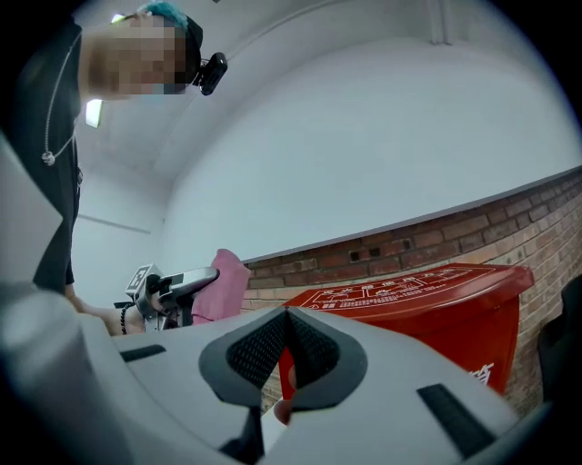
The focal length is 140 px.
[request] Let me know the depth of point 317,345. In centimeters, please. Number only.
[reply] 7.2
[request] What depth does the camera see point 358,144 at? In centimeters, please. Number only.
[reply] 40.6
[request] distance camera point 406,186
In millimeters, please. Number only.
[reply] 319
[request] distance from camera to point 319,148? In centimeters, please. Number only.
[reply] 48.2
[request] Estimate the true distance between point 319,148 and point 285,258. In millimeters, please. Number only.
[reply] 503
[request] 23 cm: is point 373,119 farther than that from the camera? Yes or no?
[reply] Yes.
